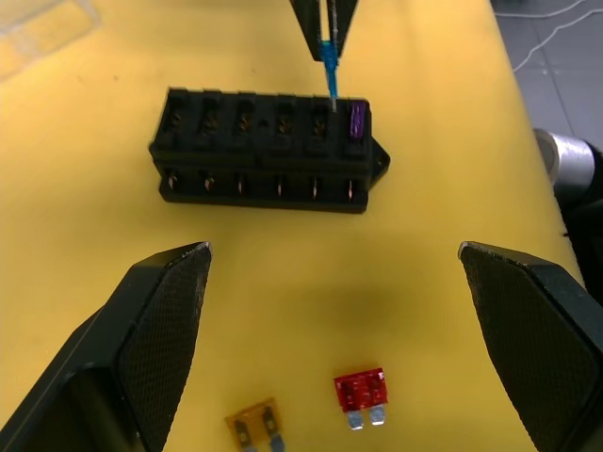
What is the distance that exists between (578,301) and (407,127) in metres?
0.134

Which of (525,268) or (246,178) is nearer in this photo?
(525,268)

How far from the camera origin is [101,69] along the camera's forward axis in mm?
196

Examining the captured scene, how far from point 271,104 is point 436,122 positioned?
3.41 inches

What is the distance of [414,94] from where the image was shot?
7.63 inches

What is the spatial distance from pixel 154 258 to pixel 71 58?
0.177m

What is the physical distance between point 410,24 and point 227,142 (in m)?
0.145

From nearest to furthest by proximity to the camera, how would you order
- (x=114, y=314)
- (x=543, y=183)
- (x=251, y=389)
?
(x=114, y=314) < (x=251, y=389) < (x=543, y=183)

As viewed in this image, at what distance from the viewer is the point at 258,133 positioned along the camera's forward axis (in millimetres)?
149

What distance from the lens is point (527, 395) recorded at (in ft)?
0.241

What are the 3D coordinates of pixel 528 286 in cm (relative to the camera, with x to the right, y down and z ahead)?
(4.4, 1.3, 7.2)

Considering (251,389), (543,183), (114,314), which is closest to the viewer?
(114,314)

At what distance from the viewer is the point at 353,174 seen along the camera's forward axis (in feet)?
0.487

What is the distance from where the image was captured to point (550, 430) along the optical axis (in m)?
0.067

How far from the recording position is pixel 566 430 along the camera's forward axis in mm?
63

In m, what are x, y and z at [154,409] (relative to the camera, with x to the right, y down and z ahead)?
(-0.027, 0.034, 0.066)

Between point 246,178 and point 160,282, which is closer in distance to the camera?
point 160,282

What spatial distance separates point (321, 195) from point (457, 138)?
7.8cm

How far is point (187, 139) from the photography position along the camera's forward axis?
147 millimetres

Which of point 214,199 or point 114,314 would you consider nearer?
point 114,314

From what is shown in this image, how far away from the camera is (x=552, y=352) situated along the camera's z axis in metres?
0.066

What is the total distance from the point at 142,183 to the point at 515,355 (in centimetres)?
15.7

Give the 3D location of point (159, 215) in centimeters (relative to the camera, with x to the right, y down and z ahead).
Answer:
(-6.3, -0.3, 16.4)
